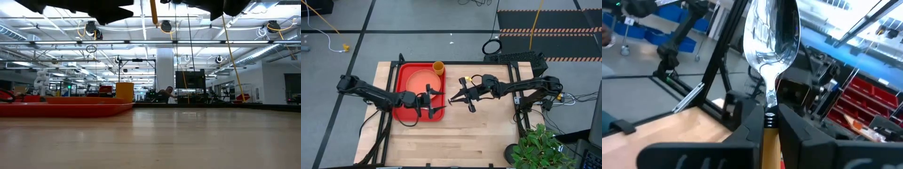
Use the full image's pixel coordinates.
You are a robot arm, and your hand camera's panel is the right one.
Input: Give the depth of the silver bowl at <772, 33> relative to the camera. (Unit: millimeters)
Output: 130 mm
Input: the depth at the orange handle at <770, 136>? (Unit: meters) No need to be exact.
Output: 0.09 m
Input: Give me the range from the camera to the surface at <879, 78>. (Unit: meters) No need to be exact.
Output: 3.75 m
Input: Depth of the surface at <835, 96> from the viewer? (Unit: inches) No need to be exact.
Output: 146 in
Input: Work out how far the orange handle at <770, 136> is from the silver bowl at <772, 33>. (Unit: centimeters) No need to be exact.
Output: 8 cm
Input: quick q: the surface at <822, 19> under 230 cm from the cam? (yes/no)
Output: no
